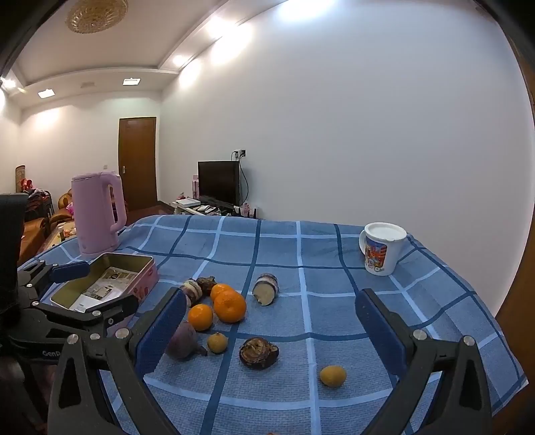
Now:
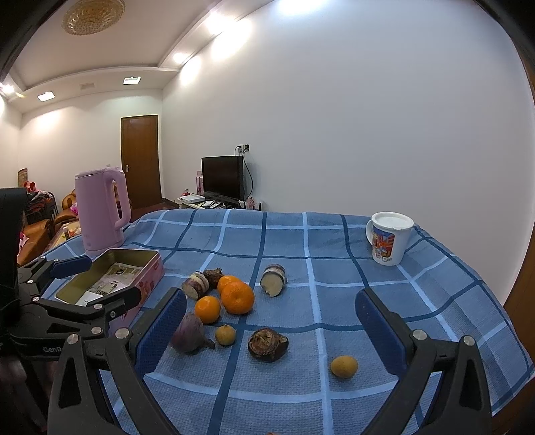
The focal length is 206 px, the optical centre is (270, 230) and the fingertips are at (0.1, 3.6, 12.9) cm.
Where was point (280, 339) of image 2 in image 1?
[271, 348]
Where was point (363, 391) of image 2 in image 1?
[351, 400]
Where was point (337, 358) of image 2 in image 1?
[327, 367]
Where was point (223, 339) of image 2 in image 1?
[215, 346]
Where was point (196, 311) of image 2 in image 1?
[189, 318]
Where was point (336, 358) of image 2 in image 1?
[325, 367]
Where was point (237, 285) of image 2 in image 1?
[230, 293]
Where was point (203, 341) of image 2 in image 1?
[195, 348]
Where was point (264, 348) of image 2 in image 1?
[255, 356]
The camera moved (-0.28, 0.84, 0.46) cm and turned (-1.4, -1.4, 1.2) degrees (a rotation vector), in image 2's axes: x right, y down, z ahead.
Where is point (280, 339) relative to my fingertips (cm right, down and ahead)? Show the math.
Match in image 1: (271, 348)
Lens distortion: too large to triangulate
Depth by eye ≈ 21.3 cm
Right of the camera ≈ 1.2 cm
Down from the camera ≈ 12.4 cm
Offset = (right, down, depth) - fingertips = (1.2, 12.4, 21.3) - (0.1, 3.6, 12.9) = (1.1, 8.8, 8.4) cm
Is that point where the fingertips would close? no
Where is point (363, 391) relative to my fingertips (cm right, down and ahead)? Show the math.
Match in image 1: (351, 400)
Lens distortion: too large to triangulate
Depth by eye ≈ 15.3 cm
Right of the camera ≈ 10.0 cm
Down from the camera ≈ 17.3 cm
Offset = (right, down, depth) - fingertips = (10.0, 17.3, 15.3) - (0.1, 3.6, 12.9) = (9.9, 13.7, 2.4) cm
Is that point where the fingertips would close? no
